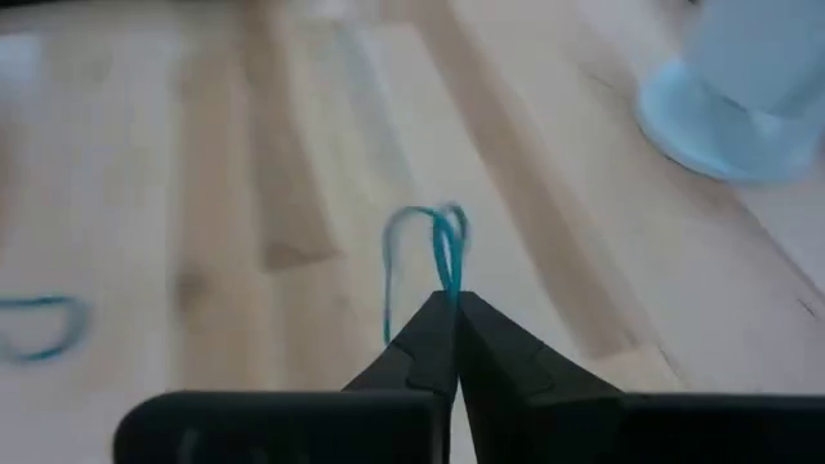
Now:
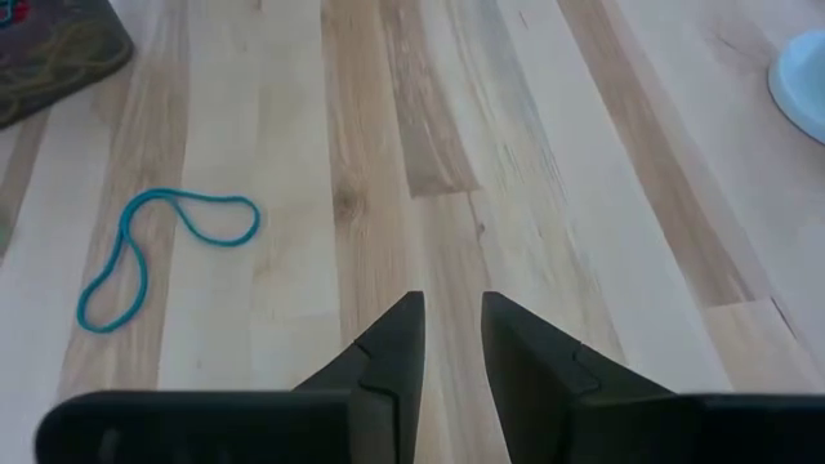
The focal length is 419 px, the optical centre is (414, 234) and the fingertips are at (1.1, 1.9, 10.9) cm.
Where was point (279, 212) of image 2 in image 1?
[109, 305]
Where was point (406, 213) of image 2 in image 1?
[257, 292]
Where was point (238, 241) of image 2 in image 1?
[53, 350]
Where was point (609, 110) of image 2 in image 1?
[482, 156]
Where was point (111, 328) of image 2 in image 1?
out of view
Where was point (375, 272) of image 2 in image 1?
[221, 364]
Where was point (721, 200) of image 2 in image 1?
[599, 239]
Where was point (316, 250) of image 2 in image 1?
[151, 346]
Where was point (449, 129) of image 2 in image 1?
[310, 193]
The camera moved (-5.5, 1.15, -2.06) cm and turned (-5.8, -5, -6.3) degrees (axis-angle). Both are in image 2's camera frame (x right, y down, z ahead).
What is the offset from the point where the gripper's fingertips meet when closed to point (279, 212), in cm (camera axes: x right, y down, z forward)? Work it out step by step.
Match in image 1: (109, 305)
Lens distortion: small
With the camera's turn undone = (109, 305) rotated by (5.8, 5, 6.3) degrees = (161, 230)
Parallax in x = 161 - 279 = -118 px
Pixels from centre = 161 - 414 = -253 px
Depth = (focal length * move right - pixels from centre * move ahead) / parallax = (419 * (-5.5) - (-253) * (-2.06)) / (-118) = (-2304.5 - 521.18) / (-118) = -2825.68 / (-118) = 23.9 cm
Right of the camera = (x - centre x) * depth / focal length = (279 - 414) * 23.9 / 419 = -7.7 cm
Down from the camera = (y - centre y) * depth / focal length = (212 - 234) * 23.9 / 419 = -1.3 cm
Offset = (right, down, depth) - fingertips = (-7.7, -1.3, 23.9) - (1.1, 1.9, 10.9) = (-8.8, -3.2, 13.0) cm
Between the fingers? no
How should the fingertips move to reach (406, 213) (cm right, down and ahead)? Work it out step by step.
Match in image 1: (257, 292)
Lens distortion: small
With the camera's turn undone = (257, 292) rotated by (5.8, 5, 6.3) degrees = (295, 233)
Parallax in x = 295 - 406 = -111 px
Pixels from centre = 295 - 414 = -119 px
Depth = (focal length * move right - pixels from centre * move ahead) / parallax = (419 * (-5.5) - (-119) * (-2.06)) / (-111) = (-2304.5 - 245.14) / (-111) = -2549.64 / (-111) = 23.0 cm
Right of the camera = (x - centre x) * depth / focal length = (406 - 414) * 23.0 / 419 = -0.4 cm
Down from the camera = (y - centre y) * depth / focal length = (213 - 234) * 23.0 / 419 = -1.2 cm
Offset = (right, down, depth) - fingertips = (-0.4, -1.2, 23.0) - (1.1, 1.9, 10.9) = (-1.5, -3.1, 12.1) cm
Between the fingers? no
